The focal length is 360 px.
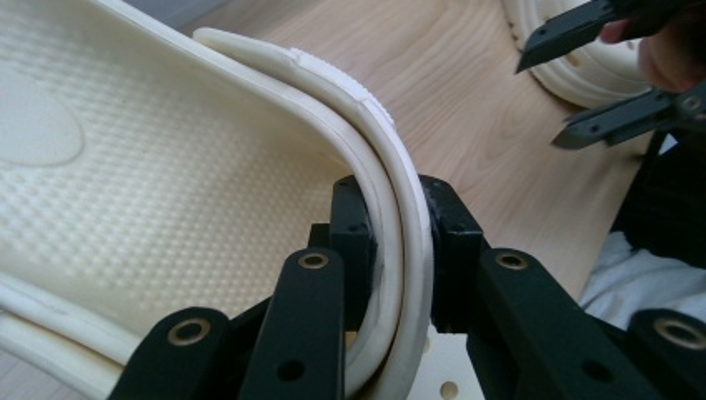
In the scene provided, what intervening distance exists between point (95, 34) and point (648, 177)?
429 millimetres

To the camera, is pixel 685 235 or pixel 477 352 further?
pixel 685 235

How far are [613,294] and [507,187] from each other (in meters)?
0.126

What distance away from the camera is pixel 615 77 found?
318 millimetres

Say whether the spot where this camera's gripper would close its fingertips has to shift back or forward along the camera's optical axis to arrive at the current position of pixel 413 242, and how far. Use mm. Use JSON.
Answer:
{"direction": "back", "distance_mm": 28}

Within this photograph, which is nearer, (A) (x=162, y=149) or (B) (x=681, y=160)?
(A) (x=162, y=149)

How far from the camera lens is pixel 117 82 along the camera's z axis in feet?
0.392

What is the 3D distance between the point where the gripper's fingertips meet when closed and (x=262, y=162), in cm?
5.5

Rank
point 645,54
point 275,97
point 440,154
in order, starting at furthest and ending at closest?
point 440,154 > point 645,54 > point 275,97

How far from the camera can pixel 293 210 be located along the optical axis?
0.470 ft

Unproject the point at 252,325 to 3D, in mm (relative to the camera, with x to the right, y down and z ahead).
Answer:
(-19, 23, 67)

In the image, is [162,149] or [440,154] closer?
[162,149]

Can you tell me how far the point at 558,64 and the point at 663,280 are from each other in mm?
210

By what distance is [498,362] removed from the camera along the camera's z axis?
2.59 inches

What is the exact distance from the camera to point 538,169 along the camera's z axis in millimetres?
312

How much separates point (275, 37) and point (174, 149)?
0.167 metres

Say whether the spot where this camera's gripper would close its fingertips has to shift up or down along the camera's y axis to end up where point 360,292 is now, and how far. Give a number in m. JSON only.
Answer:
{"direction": "down", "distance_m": 0.019}

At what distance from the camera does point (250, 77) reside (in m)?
0.097

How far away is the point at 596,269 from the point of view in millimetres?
308

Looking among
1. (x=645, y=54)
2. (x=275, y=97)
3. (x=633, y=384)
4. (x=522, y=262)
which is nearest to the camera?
(x=633, y=384)

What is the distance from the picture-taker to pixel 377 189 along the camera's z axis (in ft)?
0.290

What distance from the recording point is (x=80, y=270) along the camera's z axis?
0.380 ft

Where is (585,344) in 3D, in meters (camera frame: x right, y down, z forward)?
(0.033, 0.020, 0.050)

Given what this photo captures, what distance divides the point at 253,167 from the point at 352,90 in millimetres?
62

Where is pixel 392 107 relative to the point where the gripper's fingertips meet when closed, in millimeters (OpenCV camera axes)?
(20, -74, 170)

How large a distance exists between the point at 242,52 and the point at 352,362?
0.084 meters

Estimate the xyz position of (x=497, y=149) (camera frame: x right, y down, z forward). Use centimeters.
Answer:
(12.1, -4.3, 30.3)
